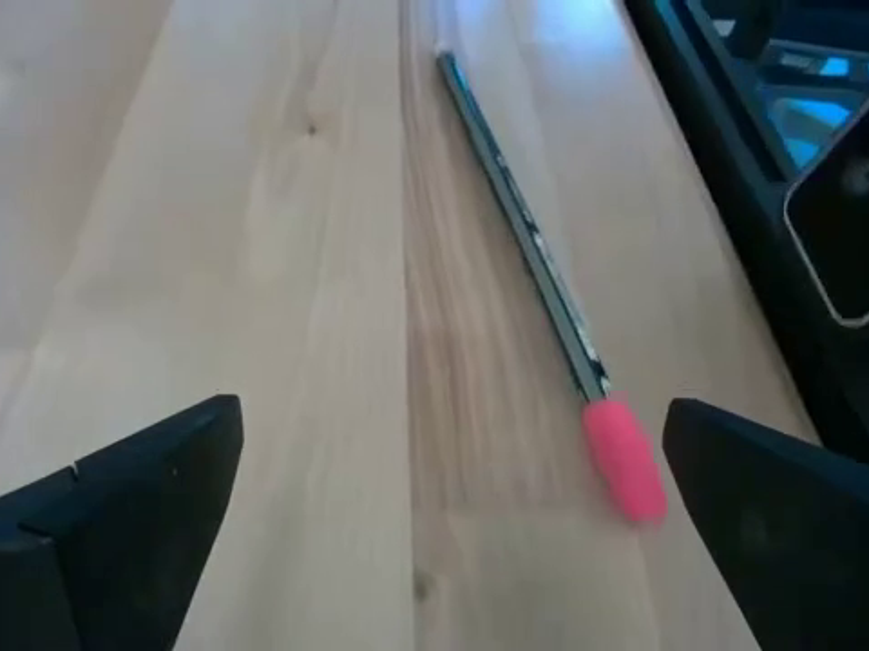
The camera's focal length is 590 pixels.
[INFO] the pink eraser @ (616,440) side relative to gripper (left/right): right
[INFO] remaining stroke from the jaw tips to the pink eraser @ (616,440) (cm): 1.4
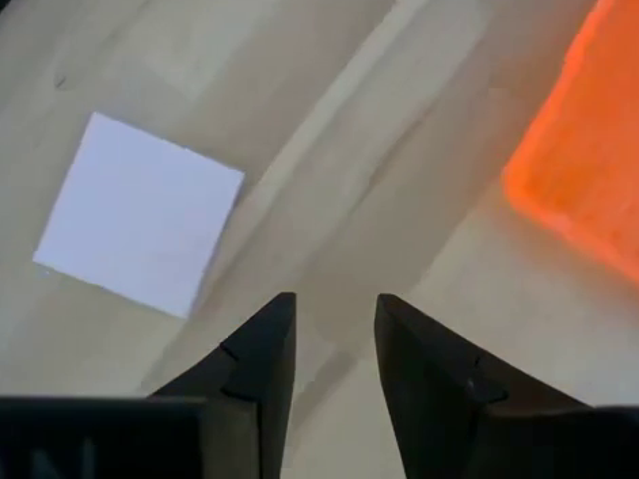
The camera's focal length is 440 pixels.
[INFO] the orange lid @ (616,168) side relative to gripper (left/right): right
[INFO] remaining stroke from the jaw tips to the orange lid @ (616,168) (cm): 12.6
